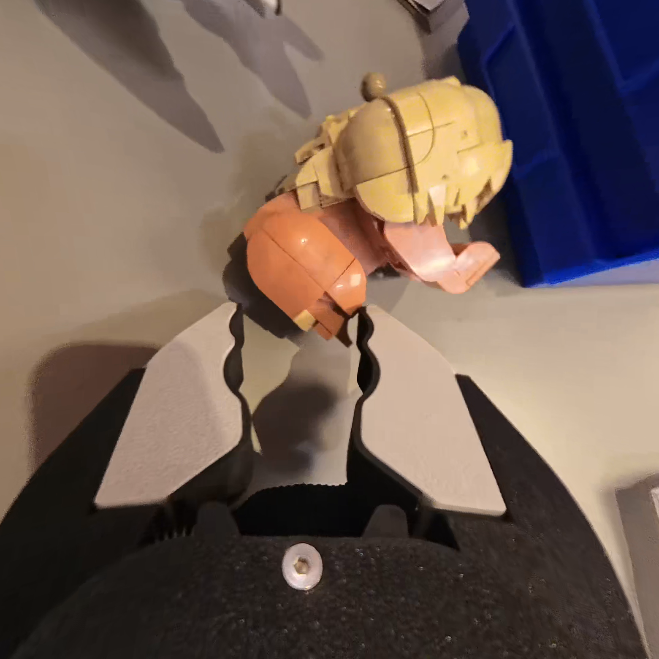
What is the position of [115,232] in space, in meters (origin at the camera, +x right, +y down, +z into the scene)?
(-0.091, -0.040, 0.135)

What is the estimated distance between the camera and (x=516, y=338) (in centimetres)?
20.7

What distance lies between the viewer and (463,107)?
4.38 inches

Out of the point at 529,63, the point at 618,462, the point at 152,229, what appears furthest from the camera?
the point at 618,462

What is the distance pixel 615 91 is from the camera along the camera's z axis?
0.514 feet

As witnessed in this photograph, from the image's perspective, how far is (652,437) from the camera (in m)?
0.229

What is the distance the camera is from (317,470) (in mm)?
146

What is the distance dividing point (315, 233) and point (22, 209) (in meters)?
0.117

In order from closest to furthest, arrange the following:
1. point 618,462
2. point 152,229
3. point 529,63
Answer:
point 152,229 < point 529,63 < point 618,462

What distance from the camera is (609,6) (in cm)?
15.1

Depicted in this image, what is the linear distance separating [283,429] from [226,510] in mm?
86

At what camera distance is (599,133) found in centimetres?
16.7

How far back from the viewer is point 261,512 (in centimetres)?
13.3

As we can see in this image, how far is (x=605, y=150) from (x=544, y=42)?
0.072 metres

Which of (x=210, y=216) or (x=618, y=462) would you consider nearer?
(x=210, y=216)

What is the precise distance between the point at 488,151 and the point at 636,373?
0.685ft

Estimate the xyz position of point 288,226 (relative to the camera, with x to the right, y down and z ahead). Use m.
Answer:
(-0.015, -0.035, 0.117)

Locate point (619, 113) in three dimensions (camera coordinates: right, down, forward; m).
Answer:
(0.122, -0.092, 0.157)

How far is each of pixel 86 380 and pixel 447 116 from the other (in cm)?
15.3

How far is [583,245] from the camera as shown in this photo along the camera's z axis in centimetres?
16.8

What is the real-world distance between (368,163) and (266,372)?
0.090 metres

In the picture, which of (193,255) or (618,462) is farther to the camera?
(618,462)

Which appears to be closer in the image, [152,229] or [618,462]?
[152,229]
